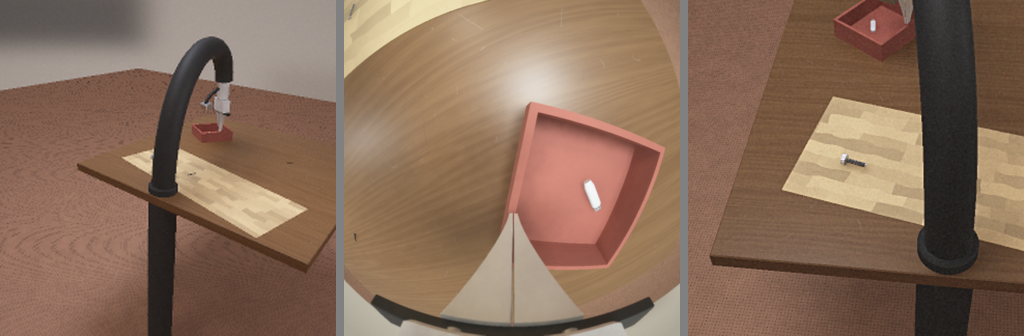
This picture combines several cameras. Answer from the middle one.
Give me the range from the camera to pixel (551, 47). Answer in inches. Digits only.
4.6
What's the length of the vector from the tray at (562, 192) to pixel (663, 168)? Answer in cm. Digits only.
14.4
